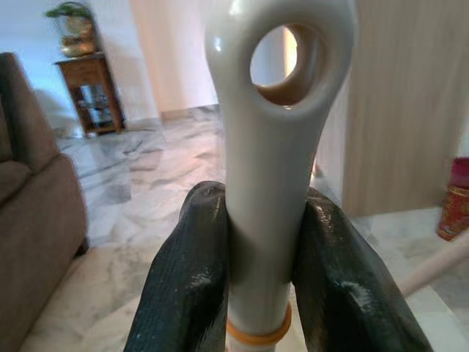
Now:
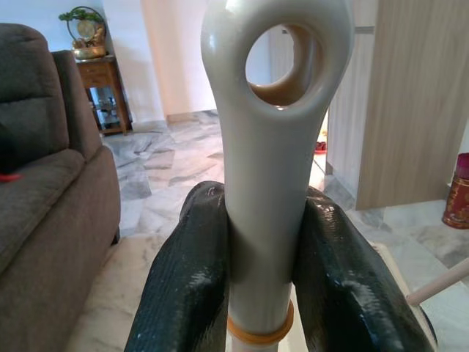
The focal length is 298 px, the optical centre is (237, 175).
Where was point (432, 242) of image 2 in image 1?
[422, 258]
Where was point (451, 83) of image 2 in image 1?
[444, 77]
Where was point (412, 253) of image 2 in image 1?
[397, 271]
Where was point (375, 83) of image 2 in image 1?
[355, 79]
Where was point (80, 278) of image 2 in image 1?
[19, 301]
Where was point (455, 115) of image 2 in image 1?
[451, 113]
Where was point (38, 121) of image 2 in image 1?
out of view
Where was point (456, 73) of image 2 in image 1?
[450, 65]
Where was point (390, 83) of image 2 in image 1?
[373, 79]
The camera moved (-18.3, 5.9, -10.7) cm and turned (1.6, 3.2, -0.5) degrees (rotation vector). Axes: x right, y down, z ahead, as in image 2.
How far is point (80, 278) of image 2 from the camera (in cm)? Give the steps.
Match in image 1: (19, 301)
Lens distortion: small
Without the rotation = (19, 301) rotated by (-1.6, -3.2, 0.5) degrees = (-12, 315)
Disparity in x = -12 - 80 = -92 px
Pixels from centre = -12 - 237 = -249 px
Depth = (focal length * move right - pixels from centre * move ahead) / disparity = (298 * (-18.3) - (-249) * (-10.7)) / (-92) = (-5453.4 - 2664.3) / (-92) = -8117.7 / (-92) = 88.2 cm
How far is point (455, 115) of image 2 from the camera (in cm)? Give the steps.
Match in image 1: (451, 113)
Lens distortion: small
Without the rotation = (451, 113) rotated by (-1.6, -3.2, 0.5) degrees = (426, 125)
Disparity in x = 426 - 455 = -29 px
Pixels from centre = 426 - 237 = 189 px
Depth = (focal length * move right - pixels from centre * move ahead) / disparity = (298 * (-18.3) - 189 * (-10.7)) / (-29) = (-5453.4 - (-2022.3)) / (-29) = -3431.1 / (-29) = 118.3 cm
